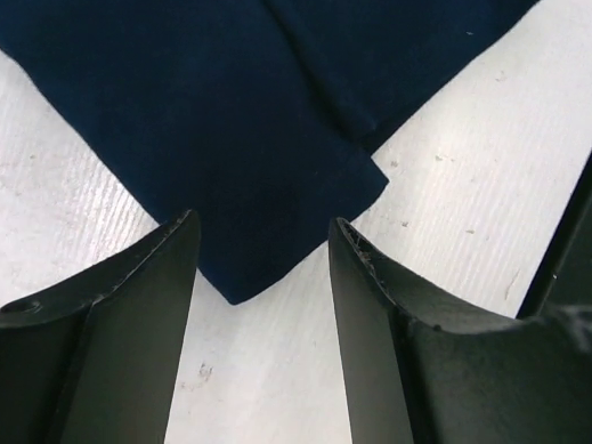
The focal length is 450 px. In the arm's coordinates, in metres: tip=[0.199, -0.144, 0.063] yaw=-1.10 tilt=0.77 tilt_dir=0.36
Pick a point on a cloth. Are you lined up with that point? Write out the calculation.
Cloth: pixel (232, 45)
Spot straight below the gripper: (255, 200)
Offset right in the image ≈ -0.010 m
Offset up in the image ≈ 0.067 m
Image right, in the arm's axes = (cos(yaw), sin(yaw)) = (cos(-1.10), sin(-1.10)) = (0.454, -0.891)
Image up, in the arm's axes = (-sin(yaw), cos(yaw)) = (0.891, 0.454)
Move = offset right · image right + offset up · image up = -0.010 · (0.454, -0.891) + 0.067 · (0.891, 0.454) = (0.055, 0.039) m
Target = tip + move = (0.199, -0.144) + (0.055, 0.039) = (0.254, -0.105) m
Length of the move = √(0.055² + 0.039²) = 0.067 m
Lined up (within 0.02 m)? 0.067 ≥ 0.02, so no
